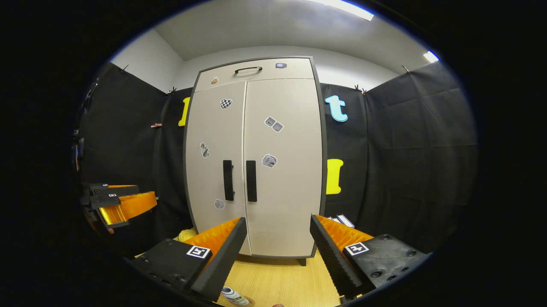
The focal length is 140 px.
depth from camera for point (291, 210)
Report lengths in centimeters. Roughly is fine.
38
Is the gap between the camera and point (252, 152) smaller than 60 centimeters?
yep
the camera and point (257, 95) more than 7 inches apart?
yep
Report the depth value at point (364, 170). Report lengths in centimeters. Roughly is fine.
101
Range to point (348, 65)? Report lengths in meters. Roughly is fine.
1.19
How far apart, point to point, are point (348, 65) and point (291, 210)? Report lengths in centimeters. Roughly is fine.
195
